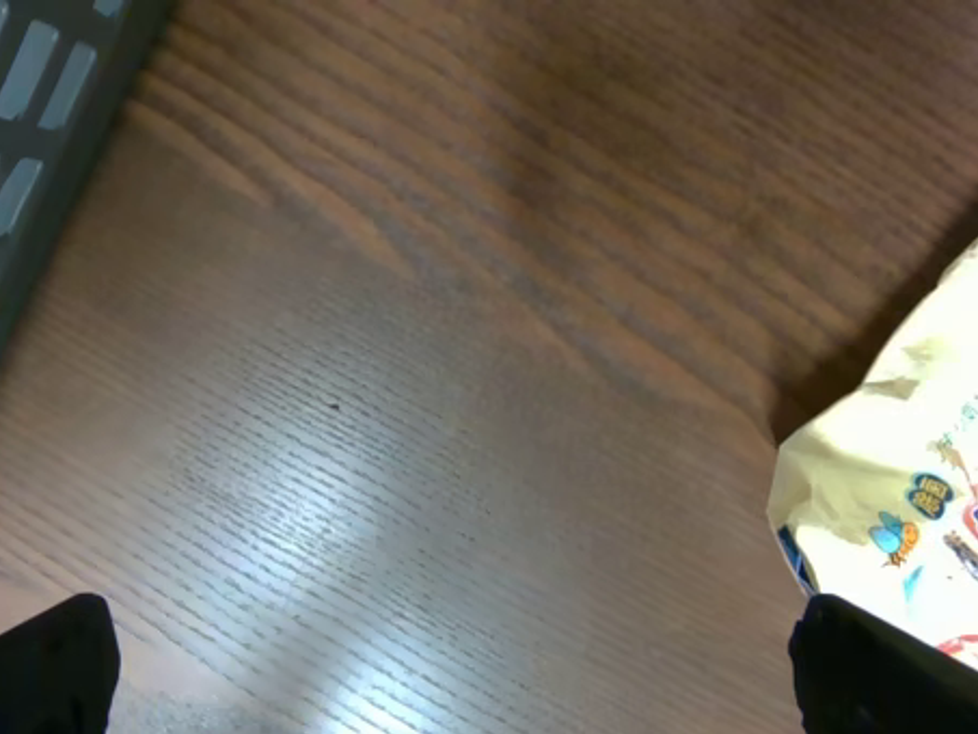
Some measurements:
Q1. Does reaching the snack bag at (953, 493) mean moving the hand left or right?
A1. Right

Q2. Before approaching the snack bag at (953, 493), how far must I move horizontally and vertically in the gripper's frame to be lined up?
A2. 6.3 inches to the right, 2.1 inches down

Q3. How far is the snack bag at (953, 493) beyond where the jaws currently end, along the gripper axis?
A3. 4.4 inches

